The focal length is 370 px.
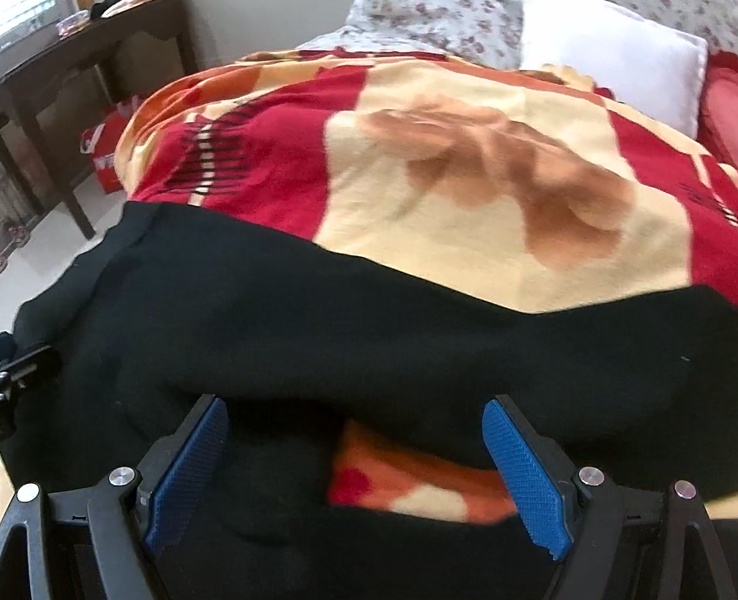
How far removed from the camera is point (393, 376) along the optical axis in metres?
0.156

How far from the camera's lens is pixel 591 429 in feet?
0.405

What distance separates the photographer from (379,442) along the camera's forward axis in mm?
163

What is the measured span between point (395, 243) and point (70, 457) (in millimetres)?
242

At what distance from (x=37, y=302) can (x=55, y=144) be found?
195.9 centimetres

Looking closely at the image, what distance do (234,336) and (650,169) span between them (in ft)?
1.199

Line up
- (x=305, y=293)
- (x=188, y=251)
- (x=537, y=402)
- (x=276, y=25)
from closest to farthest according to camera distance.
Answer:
(x=537, y=402), (x=305, y=293), (x=188, y=251), (x=276, y=25)

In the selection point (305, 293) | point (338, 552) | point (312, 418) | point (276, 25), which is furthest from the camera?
point (276, 25)

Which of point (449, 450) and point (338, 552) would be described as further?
point (449, 450)

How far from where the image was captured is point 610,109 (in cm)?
28.7

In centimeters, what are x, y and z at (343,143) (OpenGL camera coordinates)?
(-1.7, 10.9, -24.0)

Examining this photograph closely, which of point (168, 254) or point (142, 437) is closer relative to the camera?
point (142, 437)

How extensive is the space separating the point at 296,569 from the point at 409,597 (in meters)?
0.047

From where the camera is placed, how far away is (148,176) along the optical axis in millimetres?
322

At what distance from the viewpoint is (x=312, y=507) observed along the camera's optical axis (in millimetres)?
128

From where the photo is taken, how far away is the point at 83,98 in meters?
1.349

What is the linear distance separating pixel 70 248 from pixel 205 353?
1.518m

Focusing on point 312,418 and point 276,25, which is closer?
point 312,418

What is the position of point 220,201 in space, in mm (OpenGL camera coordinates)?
(-124, 83, -282)

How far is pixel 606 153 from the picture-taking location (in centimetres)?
25.9

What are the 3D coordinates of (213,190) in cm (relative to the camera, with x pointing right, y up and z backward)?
(-13.5, 9.7, -29.2)

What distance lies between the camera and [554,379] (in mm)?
147

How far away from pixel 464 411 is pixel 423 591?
80 mm
